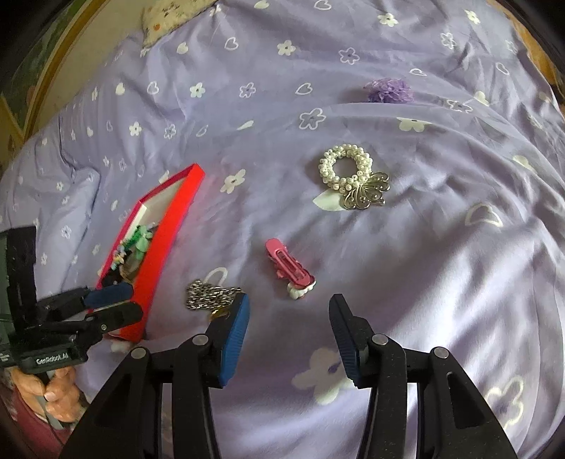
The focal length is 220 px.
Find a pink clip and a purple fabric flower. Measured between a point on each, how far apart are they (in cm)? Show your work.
Pink clip: at (289, 268), depth ≈ 16.3 cm
Purple fabric flower: at (387, 90), depth ≈ 23.0 cm
Gap in the image plane ≈ 27.7 cm
Depth gap = 23.0 − 16.3 = 6.7 cm
Straight-line distance = √(gap in the image plane² + depth gap²) = √(27.7² + 6.7²) = 28.5 cm
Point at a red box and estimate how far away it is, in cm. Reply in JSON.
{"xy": [159, 204], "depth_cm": 36.9}
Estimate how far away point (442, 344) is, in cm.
8.6
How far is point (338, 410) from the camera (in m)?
0.08
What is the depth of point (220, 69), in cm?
39.2
